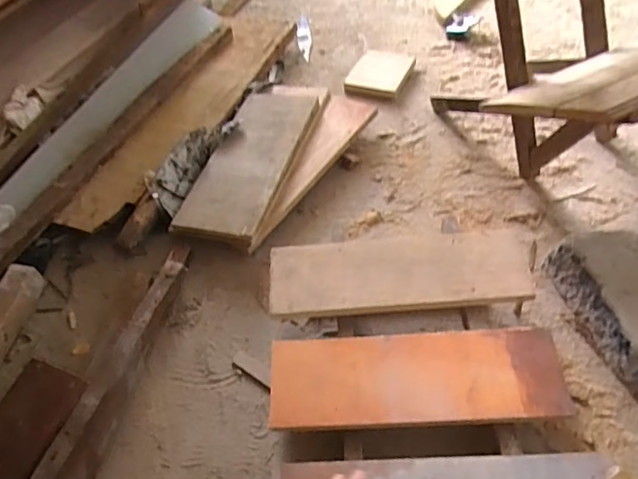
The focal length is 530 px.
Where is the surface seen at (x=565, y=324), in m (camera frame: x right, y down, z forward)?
(0.346, 0.120, 0.745)

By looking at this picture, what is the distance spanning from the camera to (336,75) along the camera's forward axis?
1.156 metres

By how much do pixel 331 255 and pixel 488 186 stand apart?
1.083 feet

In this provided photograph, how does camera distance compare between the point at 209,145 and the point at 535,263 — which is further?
the point at 209,145

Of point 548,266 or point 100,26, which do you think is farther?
point 100,26

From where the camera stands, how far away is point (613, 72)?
738 mm

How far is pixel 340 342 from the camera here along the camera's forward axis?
0.690 m

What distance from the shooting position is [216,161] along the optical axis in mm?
950

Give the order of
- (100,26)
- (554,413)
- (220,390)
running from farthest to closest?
(100,26)
(220,390)
(554,413)

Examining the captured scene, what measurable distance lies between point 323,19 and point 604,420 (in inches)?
41.04

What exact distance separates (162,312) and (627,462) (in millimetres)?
630

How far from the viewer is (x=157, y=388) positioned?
71.8 centimetres

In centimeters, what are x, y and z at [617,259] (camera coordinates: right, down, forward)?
(40.4, 2.8, 72.3)

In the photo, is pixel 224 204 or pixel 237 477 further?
pixel 224 204

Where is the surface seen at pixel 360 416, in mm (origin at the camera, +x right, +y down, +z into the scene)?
(49, 210, 622)

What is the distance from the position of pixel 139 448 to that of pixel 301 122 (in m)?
0.606

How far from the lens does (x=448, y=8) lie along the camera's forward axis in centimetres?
126.6

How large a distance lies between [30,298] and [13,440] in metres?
0.237

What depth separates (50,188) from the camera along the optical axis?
0.917m

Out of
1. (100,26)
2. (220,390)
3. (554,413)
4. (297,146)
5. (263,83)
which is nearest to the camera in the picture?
(554,413)

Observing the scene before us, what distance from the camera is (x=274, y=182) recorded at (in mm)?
886

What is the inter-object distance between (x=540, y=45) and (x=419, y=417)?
35.35 inches

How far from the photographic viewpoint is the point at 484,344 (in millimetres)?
668
